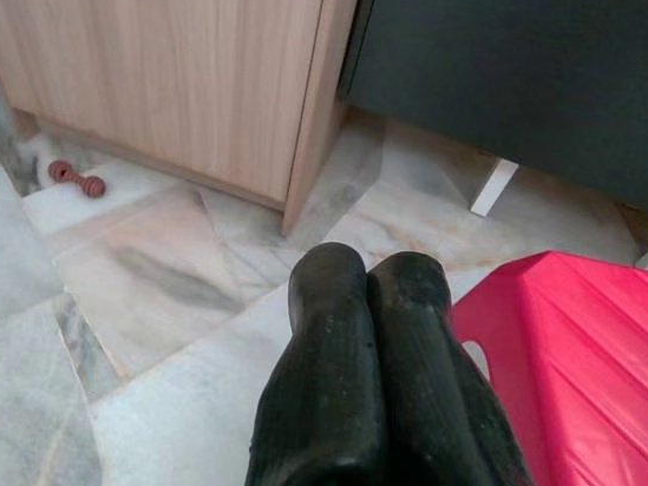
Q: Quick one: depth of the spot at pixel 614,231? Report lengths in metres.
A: I'd say 1.05 m.
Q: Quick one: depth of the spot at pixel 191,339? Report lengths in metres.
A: I'd say 0.71 m.
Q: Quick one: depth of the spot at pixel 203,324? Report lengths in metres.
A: I'd say 0.73 m.
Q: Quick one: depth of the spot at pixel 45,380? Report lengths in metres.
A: I'd say 0.63 m.
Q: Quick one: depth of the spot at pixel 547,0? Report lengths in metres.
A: I'd say 0.63 m.
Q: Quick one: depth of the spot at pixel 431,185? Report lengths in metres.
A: I'd say 1.02 m.
